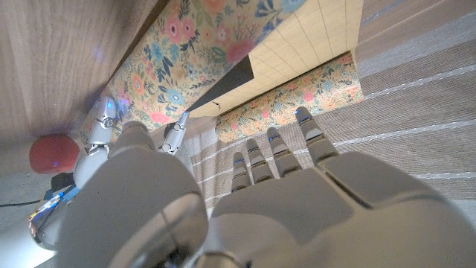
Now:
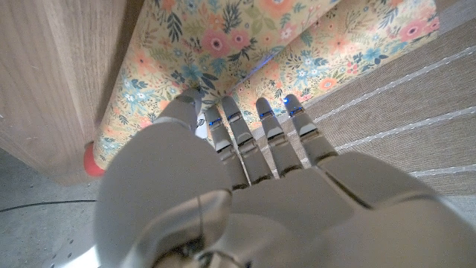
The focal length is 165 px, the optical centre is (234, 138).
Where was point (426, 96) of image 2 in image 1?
[362, 118]
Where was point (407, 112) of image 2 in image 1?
[348, 129]
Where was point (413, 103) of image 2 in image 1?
[352, 122]
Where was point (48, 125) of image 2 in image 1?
out of view
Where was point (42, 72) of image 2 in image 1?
out of view
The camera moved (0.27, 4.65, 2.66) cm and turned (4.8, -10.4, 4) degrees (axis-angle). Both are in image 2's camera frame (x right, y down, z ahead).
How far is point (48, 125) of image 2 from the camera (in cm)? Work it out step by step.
In image 1: out of view, so can't triangulate
Estimated depth ≈ 28.6 cm
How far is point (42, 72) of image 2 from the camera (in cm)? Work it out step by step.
In image 1: out of view, so can't triangulate
Estimated depth ≈ 19.1 cm
